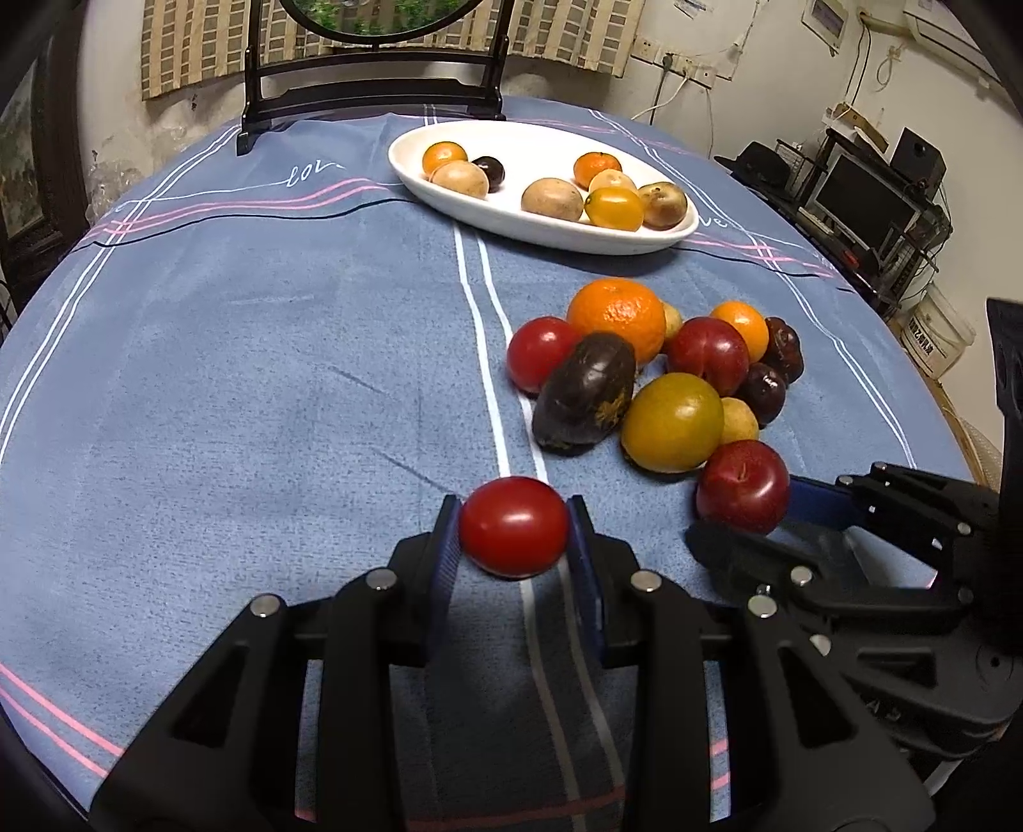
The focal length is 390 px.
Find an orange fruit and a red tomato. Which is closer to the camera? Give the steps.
Orange fruit: at (609, 304), depth ≈ 15.9 cm
Red tomato: at (513, 524), depth ≈ 10.3 cm
Depths: 10.3 < 15.9
Answer: red tomato
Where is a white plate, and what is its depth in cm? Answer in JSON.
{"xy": [531, 151], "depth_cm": 33.9}
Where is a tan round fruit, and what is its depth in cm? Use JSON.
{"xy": [548, 198], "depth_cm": 22.7}
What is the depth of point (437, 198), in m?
0.209
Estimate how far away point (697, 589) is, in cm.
12.1
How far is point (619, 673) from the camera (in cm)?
9.9
